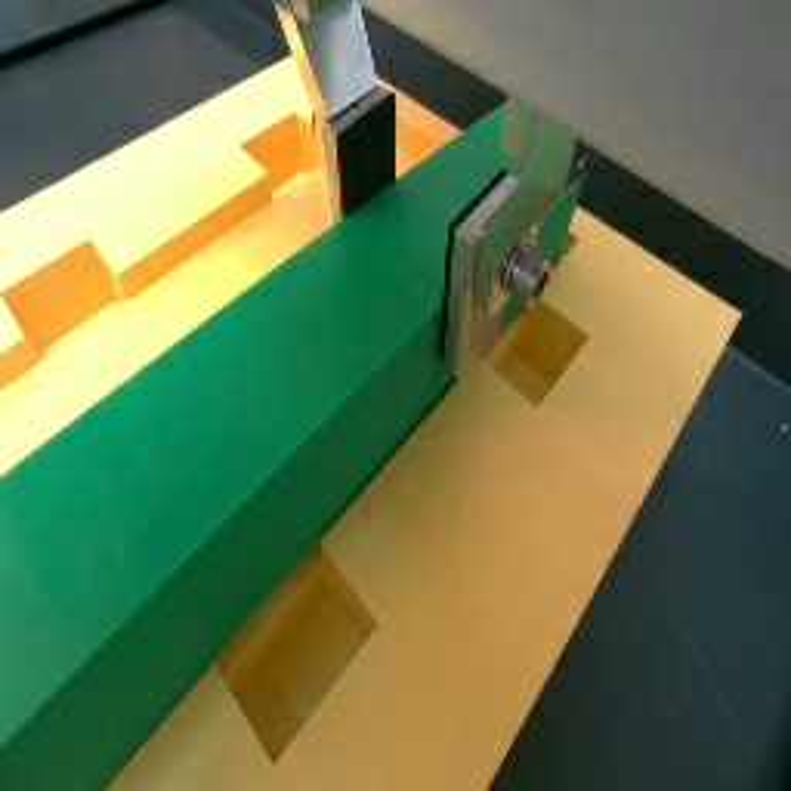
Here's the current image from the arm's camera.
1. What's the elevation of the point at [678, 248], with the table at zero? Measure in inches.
0.9 inches
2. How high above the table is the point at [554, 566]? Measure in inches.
2.1 inches
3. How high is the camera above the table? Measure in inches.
6.8 inches
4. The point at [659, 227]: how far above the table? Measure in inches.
1.0 inches
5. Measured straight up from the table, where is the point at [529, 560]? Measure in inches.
2.1 inches
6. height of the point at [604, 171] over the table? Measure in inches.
1.2 inches
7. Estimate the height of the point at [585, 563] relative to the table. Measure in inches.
2.1 inches
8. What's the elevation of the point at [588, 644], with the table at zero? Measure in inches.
0.0 inches
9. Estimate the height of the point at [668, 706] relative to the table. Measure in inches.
0.0 inches
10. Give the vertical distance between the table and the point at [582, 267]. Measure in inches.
2.1 inches
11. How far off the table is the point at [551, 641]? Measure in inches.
2.1 inches
